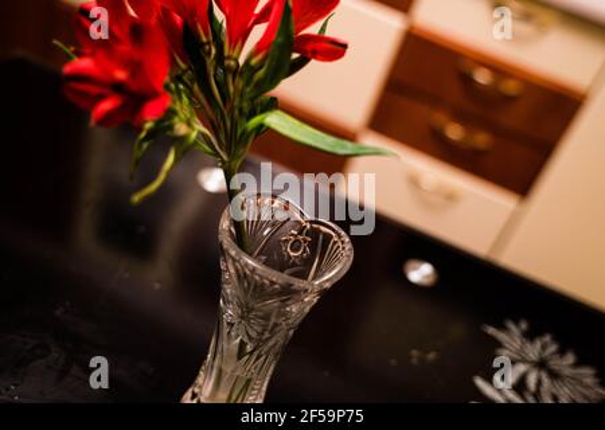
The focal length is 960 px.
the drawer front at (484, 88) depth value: 1.8 meters
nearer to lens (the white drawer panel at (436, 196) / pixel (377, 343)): Pixel (377, 343)
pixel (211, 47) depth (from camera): 0.8 meters
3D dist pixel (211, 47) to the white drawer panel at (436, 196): 1.1 meters
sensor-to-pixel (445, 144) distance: 1.9 meters
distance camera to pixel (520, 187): 1.9 meters
